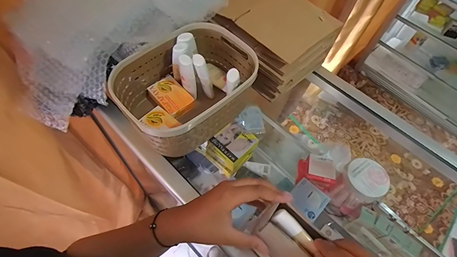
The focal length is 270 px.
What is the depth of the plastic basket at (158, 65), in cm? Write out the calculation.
Endpoints: (135, 127), (241, 39)
Physical span ≈ 22.8 cm
Apparent span = √((241 - 135)² + (127 - 39)²) = 138 px
Distance = focal length · physical span / apparent span = 270 · 22.8 / 138 = 44.6 cm
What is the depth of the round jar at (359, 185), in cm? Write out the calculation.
Endpoints: (332, 208), (382, 166)
Physical span ≈ 14.4 cm
Apparent span = √((382 - 332)² + (208 - 166)²) = 65 px
Distance = focal length · physical span / apparent span = 270 · 14.4 / 65 = 59.8 cm
